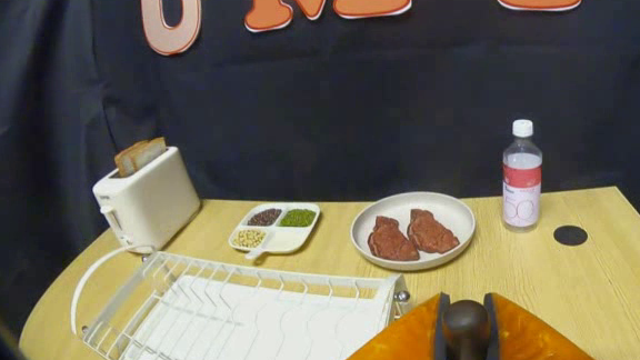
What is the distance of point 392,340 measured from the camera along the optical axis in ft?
0.359

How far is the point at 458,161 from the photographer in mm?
645

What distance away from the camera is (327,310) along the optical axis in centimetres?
43.1

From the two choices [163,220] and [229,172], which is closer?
[163,220]

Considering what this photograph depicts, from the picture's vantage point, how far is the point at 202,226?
2.366 ft

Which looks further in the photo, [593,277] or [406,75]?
[406,75]

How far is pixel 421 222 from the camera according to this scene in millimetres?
553

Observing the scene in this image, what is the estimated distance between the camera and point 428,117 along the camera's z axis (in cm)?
62.7

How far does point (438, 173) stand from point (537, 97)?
25.3 cm

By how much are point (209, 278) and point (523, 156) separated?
1.676 ft

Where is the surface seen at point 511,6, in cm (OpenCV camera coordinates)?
(29.0, -33.1, 46.9)

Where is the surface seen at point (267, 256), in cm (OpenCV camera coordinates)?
(-9.4, 14.0, 58.9)

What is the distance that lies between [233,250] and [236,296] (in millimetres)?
138

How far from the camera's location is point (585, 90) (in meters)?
0.480

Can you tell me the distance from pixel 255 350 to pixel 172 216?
0.388 m

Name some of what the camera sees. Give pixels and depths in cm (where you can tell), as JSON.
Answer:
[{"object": "wooden table", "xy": [631, 312], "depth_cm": 27.0}, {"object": "clear bottle", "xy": [521, 176]}, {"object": "brown spoon", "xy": [467, 343], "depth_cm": 9.5}, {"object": "divided snack dish", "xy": [276, 227], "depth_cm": 63.8}, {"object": "white toaster", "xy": [145, 196]}, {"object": "white wire dish rack", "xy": [231, 323]}]

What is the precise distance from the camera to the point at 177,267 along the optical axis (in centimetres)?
56.7

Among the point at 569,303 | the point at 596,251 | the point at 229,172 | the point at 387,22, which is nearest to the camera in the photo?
the point at 569,303
